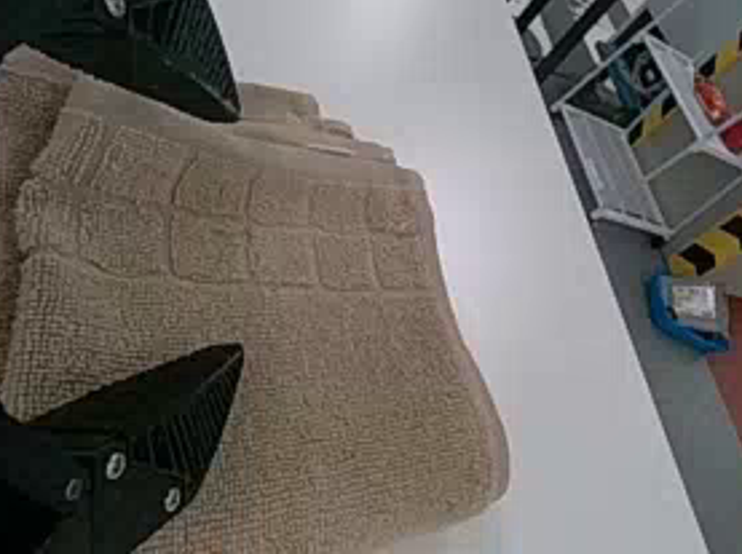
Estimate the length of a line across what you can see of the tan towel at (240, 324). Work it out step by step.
Physical size ≈ 17.7 cm
Opposite edges: (18, 308), (458, 341)
Apparent size = √((458 - 18)² + (341 - 308)²) = 441 px
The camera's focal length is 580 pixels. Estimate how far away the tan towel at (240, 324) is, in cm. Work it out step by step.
Depth = focal length × physical size / apparent size = 580 × 17.7 / 441 = 23.3 cm
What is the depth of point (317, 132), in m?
0.321
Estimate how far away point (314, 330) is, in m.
0.251
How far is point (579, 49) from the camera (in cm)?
287.1
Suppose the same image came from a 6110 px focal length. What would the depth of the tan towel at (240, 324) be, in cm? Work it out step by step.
Depth = focal length × physical size / apparent size = 6110 × 17.7 / 441 = 245.2 cm
